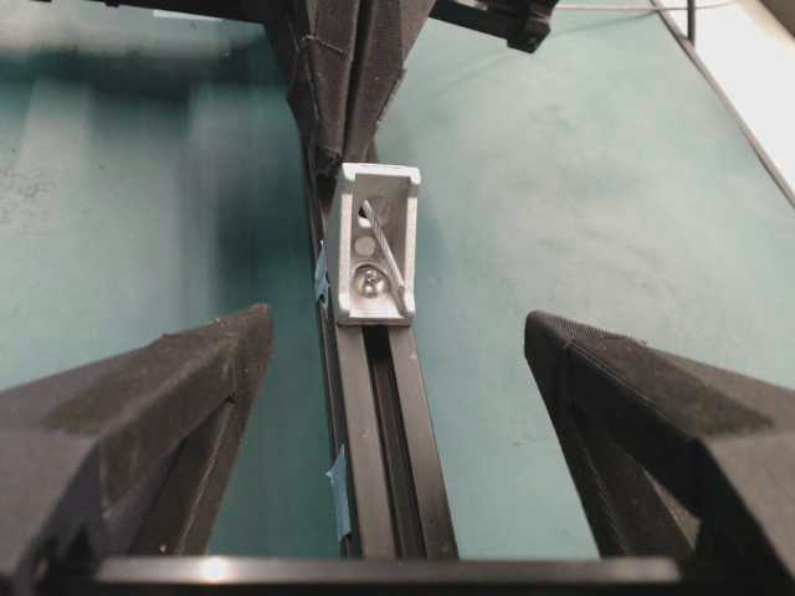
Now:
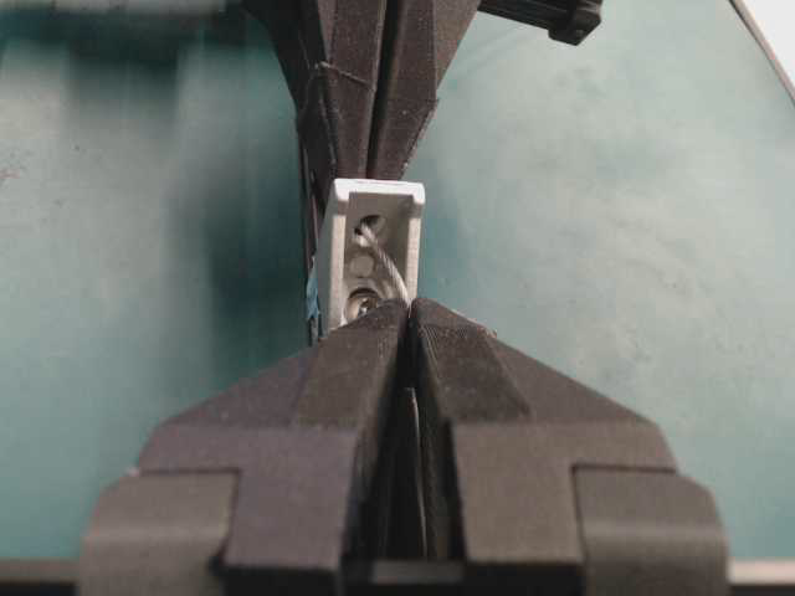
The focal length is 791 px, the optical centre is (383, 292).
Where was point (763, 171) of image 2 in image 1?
[719, 192]
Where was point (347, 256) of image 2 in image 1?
[353, 234]
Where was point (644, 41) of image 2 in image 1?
[607, 83]
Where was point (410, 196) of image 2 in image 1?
[408, 178]
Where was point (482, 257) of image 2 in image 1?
[469, 261]
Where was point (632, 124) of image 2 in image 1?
[600, 152]
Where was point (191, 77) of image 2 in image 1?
[202, 112]
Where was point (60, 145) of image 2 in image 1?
[85, 165]
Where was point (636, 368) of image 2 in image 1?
hidden
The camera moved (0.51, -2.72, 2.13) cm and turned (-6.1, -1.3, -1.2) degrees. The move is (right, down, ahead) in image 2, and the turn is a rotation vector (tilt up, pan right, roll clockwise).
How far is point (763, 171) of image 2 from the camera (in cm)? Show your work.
In image 1: (719, 192)
Lens distortion: small
Without the rotation = (719, 192) rotated by (6.1, 1.3, 1.2) degrees = (750, 111)
Parallax in y = 111 − 171 = -60 px
Pixels from centre = 111 − 292 = -181 px
Depth = (focal length × move down − pixels from centre × move ahead) / parallax = (791 × (-2.72) − (-181) × 2.13) / (-60) = (-2151.52 − (-385.53)) / (-60) = -1765.99 / (-60) = 29.4 cm
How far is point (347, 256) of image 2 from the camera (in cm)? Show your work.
In image 1: (353, 234)
Lens distortion: small
Without the rotation = (353, 234) rotated by (6.1, 1.3, 1.2) degrees = (373, 148)
Parallax in y = 148 − 256 = -108 px
Pixels from centre = 148 − 292 = -144 px
Depth = (focal length × move down − pixels from centre × move ahead) / parallax = (791 × (-2.72) − (-144) × 2.13) / (-108) = (-2151.52 − (-306.72)) / (-108) = -1844.8 / (-108) = 17.1 cm
